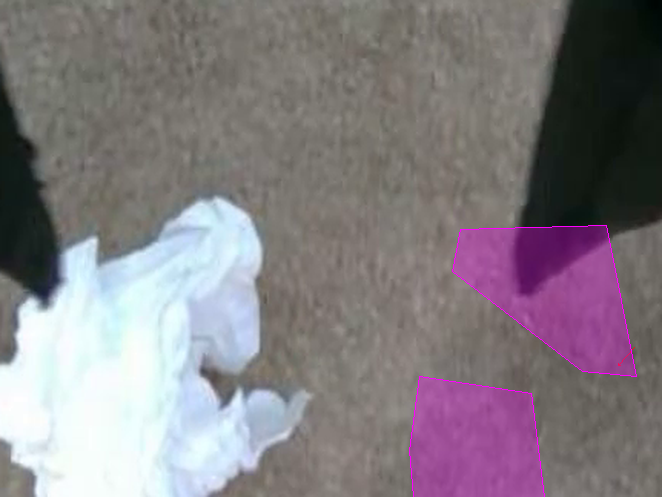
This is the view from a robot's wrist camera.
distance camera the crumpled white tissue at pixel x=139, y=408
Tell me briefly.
Its depth is about 14.4 cm.
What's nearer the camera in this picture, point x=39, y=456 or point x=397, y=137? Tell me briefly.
It's point x=39, y=456.
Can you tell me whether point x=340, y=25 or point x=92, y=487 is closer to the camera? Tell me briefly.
It looks like point x=92, y=487 is nearer.
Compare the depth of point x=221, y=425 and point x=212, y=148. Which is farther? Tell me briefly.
Point x=212, y=148 lies farther out.
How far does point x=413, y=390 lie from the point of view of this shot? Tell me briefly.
Maybe 20.7 cm.
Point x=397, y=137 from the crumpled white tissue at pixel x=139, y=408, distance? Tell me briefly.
Close to 9.9 cm.
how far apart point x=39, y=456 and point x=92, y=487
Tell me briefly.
Straight line: 1.3 cm.
